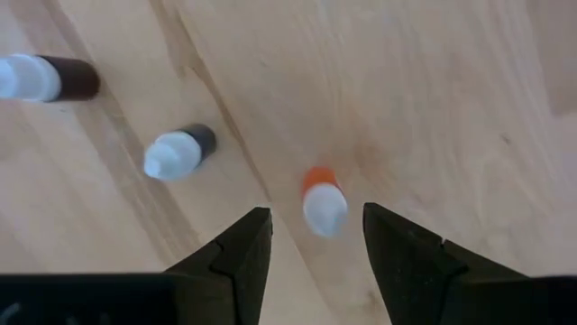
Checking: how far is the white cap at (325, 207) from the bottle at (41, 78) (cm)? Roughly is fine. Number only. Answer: 12
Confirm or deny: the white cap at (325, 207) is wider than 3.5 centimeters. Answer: no
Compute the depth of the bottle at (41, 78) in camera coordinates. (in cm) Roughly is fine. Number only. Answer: 11
